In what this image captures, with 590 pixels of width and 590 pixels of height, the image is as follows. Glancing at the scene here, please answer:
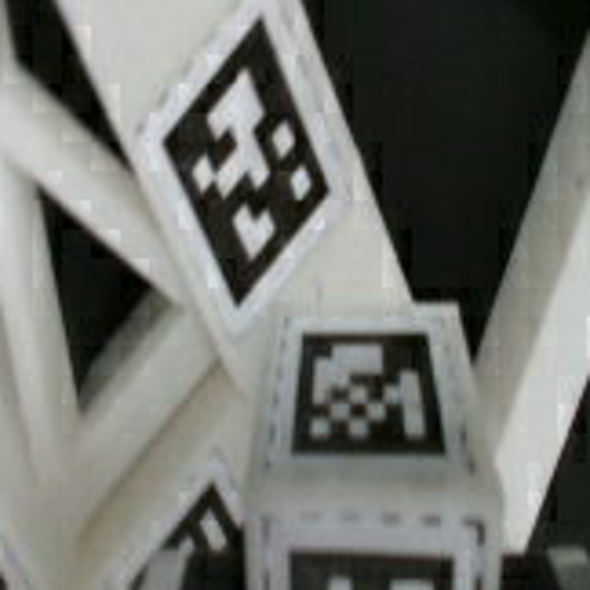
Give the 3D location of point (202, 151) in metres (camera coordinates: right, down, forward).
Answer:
(-0.023, -0.020, 0.143)

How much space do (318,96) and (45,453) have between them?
0.302 ft

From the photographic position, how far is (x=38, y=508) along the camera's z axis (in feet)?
0.53

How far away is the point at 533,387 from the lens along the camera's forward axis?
7.14 inches

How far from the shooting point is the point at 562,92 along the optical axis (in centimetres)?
19.2

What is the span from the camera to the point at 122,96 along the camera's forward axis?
14.1cm

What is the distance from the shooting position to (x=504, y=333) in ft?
0.64

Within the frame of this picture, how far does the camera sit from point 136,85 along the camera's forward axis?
14.1cm

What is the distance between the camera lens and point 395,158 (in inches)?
7.65

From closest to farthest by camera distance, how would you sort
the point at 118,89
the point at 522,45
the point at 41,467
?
the point at 118,89
the point at 41,467
the point at 522,45

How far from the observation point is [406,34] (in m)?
0.19

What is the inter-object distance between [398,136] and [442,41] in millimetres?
22

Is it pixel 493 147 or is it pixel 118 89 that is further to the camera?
pixel 493 147

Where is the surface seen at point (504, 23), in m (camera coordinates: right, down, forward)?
(0.069, -0.051, 0.187)

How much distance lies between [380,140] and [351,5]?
0.088 ft

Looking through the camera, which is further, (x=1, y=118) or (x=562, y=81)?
(x=562, y=81)

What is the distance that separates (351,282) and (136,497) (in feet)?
0.22

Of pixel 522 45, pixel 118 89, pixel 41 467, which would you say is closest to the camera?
pixel 118 89

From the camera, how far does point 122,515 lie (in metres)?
0.16

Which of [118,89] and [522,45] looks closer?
[118,89]

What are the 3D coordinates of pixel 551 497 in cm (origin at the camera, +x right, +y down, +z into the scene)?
(10.2, 4.5, 22.3)

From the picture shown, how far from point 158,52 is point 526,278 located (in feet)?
0.41

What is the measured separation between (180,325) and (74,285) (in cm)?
6.2
